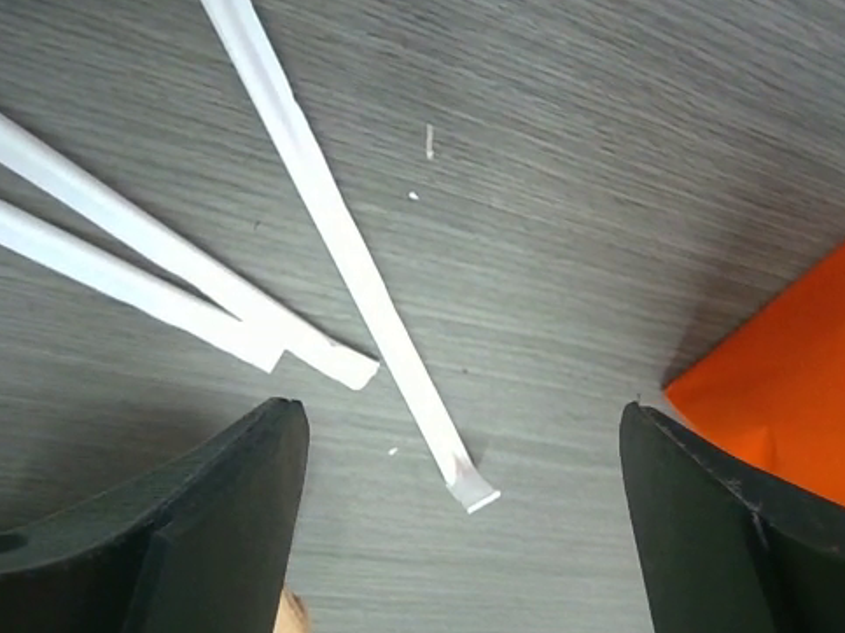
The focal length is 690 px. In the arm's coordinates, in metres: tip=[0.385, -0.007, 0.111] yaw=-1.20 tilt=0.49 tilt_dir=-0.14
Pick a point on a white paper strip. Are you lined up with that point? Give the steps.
White paper strip: pixel (249, 49)
Going straight down, the gripper lands at: (393, 269)
Offset right in the picture ≈ -0.038 m
Offset up in the picture ≈ 0.070 m
Picture right, in the arm's axes = (cos(yaw), sin(yaw)) = (cos(-1.20), sin(-1.20)) = (0.362, -0.932)
Picture up, in the arm's axes = (-sin(yaw), cos(yaw)) = (0.932, 0.362)
Move = offset right * picture right + offset up * picture up = -0.038 * (0.362, -0.932) + 0.070 * (0.932, 0.362) = (0.051, 0.061) m
New position = tip + move = (0.385, -0.007) + (0.051, 0.061) = (0.436, 0.054) m
Length of the move = sqrt(0.051^2 + 0.061^2) = 0.080 m
Lined up (within 0.02 m)? 0.080 >= 0.02, so no
